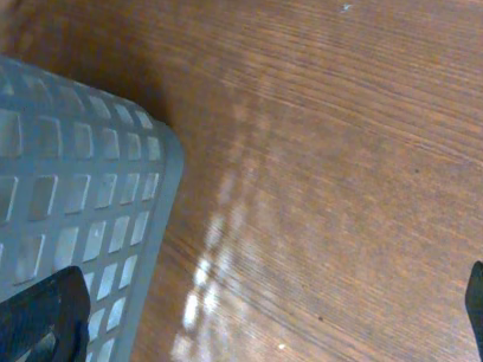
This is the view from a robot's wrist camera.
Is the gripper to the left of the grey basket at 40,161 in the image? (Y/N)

N.

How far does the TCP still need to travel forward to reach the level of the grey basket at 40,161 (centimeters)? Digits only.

10.5

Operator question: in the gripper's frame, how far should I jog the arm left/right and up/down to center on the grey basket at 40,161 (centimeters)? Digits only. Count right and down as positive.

-12.4, 2.1

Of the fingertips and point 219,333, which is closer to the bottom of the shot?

Point 219,333.

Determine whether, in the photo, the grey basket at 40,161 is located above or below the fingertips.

Above.

